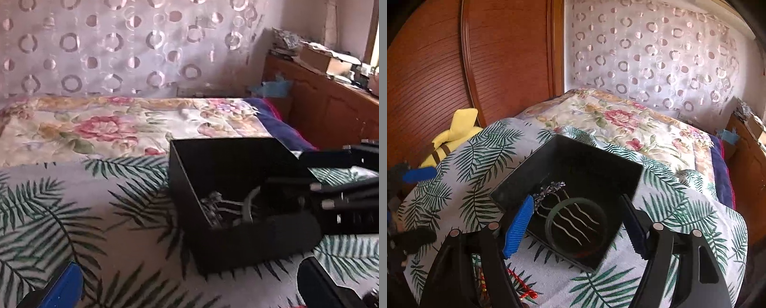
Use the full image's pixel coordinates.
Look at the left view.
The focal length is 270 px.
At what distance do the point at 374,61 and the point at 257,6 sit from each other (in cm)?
101.3

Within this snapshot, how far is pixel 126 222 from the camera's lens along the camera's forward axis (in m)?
0.243

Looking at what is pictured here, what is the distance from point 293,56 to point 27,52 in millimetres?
2019

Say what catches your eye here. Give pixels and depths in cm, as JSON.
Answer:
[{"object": "palm-leaf bedspread", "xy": [104, 238], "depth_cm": 22.2}]

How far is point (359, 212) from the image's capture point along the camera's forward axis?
0.397 ft

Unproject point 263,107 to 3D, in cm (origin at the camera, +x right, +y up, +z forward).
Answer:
(41.5, 26.8, 146.1)

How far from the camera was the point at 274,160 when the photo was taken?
0.300m

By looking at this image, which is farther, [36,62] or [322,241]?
[36,62]

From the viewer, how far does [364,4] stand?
1508mm

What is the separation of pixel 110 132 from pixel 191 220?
90.6cm

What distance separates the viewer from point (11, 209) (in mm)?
235

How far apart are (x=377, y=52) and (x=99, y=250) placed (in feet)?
7.186

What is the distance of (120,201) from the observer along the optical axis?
26.9 cm

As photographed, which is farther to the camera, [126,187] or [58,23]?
[58,23]

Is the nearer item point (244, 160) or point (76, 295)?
point (76, 295)

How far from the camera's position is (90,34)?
1732 mm

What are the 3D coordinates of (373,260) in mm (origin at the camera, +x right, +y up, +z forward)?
(198, -107, 220)

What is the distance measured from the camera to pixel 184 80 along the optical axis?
6.945 ft
